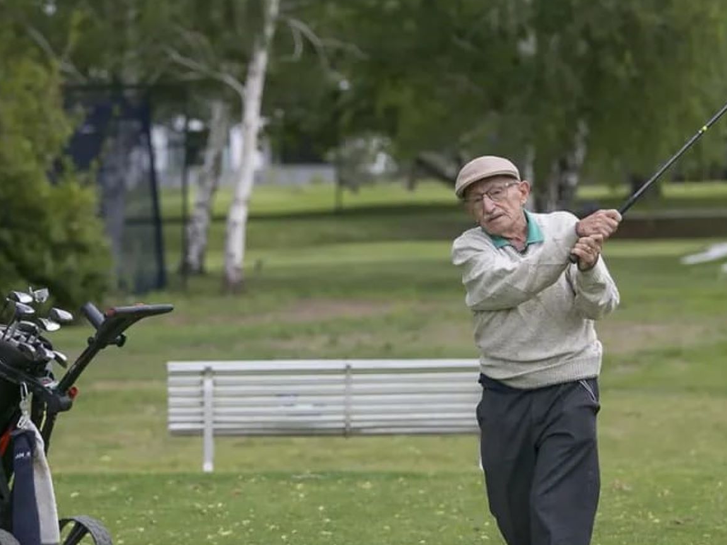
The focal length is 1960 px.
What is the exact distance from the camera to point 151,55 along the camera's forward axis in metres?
33.4

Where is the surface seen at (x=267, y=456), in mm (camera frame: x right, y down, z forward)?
(-698, 1333, 14228)

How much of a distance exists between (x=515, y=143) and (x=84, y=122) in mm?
7666

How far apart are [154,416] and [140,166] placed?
47.3 feet

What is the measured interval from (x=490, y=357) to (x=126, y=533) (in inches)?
142

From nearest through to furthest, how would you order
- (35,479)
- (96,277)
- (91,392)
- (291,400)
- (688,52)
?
(35,479), (291,400), (91,392), (96,277), (688,52)

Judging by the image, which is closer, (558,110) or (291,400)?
(291,400)

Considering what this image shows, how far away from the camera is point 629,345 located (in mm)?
22054

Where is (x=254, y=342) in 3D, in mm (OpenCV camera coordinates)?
(-1252, 802, 22586)

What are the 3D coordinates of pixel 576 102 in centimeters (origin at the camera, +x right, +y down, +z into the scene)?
(351, -280, 3241)

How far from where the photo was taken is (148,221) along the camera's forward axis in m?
30.8

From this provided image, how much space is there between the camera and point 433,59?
34764mm

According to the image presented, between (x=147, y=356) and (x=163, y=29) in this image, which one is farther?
(x=163, y=29)

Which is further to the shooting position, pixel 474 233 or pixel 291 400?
pixel 291 400

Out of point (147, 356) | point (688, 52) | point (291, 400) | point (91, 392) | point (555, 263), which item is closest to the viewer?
point (555, 263)

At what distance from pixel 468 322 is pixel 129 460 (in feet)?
38.1

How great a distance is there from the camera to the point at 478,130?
33.7 m

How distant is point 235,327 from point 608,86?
985cm

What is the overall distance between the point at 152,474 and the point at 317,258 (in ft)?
111

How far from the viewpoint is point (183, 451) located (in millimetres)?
14291

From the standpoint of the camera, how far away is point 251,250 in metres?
50.6

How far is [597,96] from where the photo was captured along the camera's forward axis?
106 ft

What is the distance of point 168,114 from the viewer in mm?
32533
